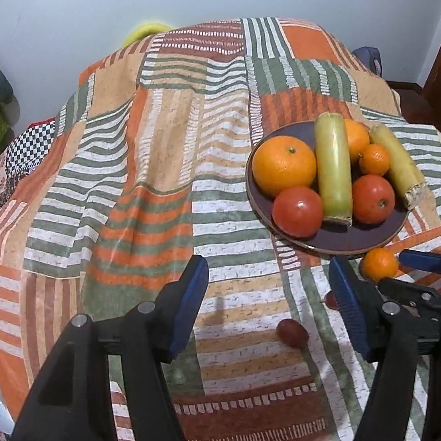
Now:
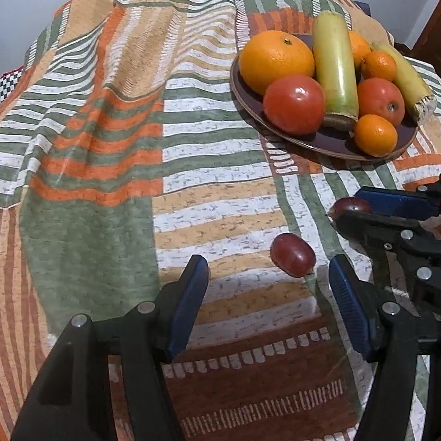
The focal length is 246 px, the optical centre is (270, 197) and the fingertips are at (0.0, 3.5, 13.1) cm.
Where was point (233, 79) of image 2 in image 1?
[248, 179]
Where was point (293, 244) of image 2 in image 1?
[293, 325]
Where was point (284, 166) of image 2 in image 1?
[289, 262]
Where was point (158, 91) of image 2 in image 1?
[185, 190]
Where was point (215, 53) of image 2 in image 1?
[232, 147]
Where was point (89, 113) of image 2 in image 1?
[127, 206]
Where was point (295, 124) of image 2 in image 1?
[297, 231]
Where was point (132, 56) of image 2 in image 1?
[159, 150]
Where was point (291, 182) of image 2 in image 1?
[294, 276]
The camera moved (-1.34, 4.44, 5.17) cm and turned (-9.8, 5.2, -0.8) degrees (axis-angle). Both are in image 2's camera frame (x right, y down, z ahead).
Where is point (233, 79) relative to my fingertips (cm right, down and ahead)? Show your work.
Match in image 1: (248, 179)
Lens distortion: too large to triangulate
Depth ≈ 19.8 cm
Right of the camera ≈ -3.2 cm
Down from the camera ≈ -10.4 cm
Offset = (right, down, depth) - fingertips = (-3.2, -10.4, 19.8) - (0.0, 3.5, 13.1) = (-3.2, -13.9, 6.7) cm
Between the fingers? no
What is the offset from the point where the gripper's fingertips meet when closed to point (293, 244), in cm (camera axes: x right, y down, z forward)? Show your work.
Match in image 1: (293, 325)
Lens distortion: too large to triangulate
Depth ≈ 13.4 cm
Right of the camera = (x - centre x) × depth / focal length = (293 - 270) × 13.4 / 246 = 1.3 cm
Down from the camera = (y - centre y) × depth / focal length = (244 - 197) × 13.4 / 246 = 2.6 cm
Offset = (right, down, depth) - fingertips = (1.3, 2.6, 13.4) - (0.0, 3.5, 13.1) = (1.3, -0.9, 0.3) cm
Between the fingers? maybe
